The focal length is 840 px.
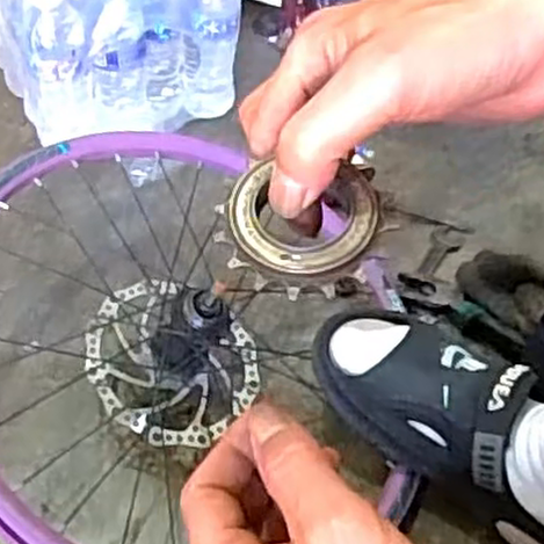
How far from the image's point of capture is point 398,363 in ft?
2.233

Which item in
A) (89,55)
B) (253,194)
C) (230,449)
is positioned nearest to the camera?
(253,194)

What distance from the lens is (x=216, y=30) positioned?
879 mm

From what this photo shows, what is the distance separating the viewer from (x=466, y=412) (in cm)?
63.3

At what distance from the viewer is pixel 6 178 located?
687 millimetres

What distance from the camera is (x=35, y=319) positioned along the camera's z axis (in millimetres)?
784

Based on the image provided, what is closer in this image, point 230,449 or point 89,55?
point 230,449

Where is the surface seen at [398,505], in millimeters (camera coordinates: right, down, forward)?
(93, 174, 676)

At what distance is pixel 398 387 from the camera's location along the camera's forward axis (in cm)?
65.8

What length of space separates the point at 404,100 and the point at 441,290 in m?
0.549

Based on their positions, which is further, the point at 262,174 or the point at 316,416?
the point at 316,416

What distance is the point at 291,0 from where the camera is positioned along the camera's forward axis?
104.0cm

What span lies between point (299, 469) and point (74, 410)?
1.500 ft

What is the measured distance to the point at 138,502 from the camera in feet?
2.227

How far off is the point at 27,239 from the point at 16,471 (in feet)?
0.817

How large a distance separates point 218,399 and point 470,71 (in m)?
0.490

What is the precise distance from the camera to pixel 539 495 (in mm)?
625

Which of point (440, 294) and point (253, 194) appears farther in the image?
point (440, 294)

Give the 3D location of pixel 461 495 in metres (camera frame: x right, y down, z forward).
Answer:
(0.140, 0.165, 0.675)

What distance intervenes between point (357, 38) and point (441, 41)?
3.2cm

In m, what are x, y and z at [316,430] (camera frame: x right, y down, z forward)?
(0.036, 0.134, 0.750)

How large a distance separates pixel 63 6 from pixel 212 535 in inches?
23.86

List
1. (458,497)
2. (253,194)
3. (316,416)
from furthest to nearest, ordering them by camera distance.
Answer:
(316,416), (458,497), (253,194)
